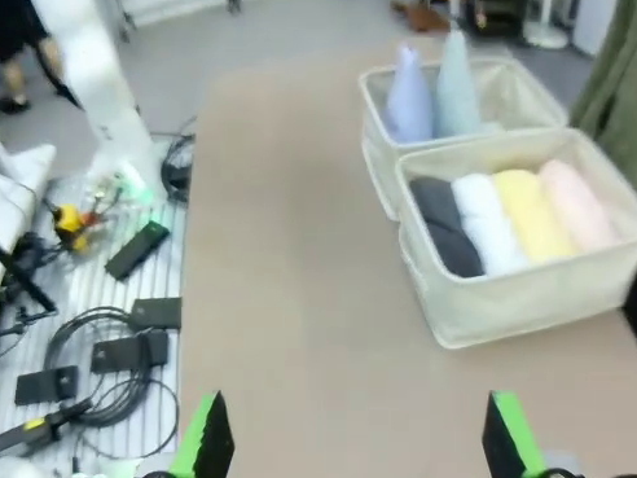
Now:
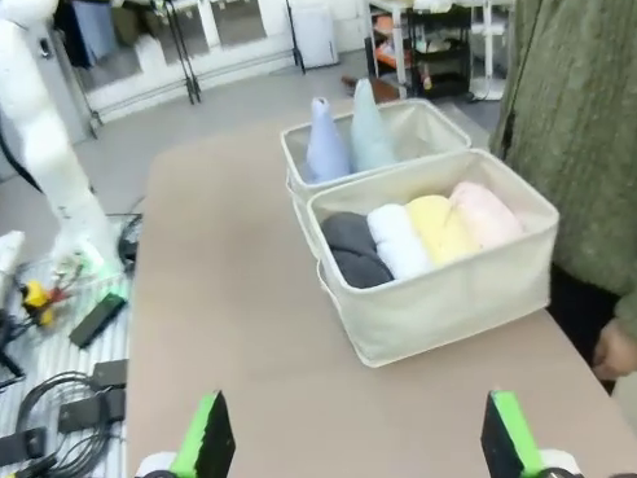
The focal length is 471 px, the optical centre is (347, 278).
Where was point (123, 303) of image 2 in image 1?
[166, 234]
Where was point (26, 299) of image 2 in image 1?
[58, 223]
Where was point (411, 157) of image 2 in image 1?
[491, 118]
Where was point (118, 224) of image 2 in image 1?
[161, 145]
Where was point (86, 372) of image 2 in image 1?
[123, 308]
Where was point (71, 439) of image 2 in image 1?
[107, 382]
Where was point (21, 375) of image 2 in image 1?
[53, 309]
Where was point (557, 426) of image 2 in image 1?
[618, 432]
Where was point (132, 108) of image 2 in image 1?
[168, 13]
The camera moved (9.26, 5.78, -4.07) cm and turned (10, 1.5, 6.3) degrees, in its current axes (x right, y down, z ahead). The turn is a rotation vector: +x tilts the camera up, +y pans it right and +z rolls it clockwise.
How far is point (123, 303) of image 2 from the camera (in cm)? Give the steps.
Same point in image 1: (166, 234)
Lens distortion: too large to triangulate
Depth by eye ≈ 96.6 cm
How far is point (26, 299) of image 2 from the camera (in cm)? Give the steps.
Same point in image 1: (58, 223)
Lens distortion: too large to triangulate
Depth by eye ≈ 90.6 cm
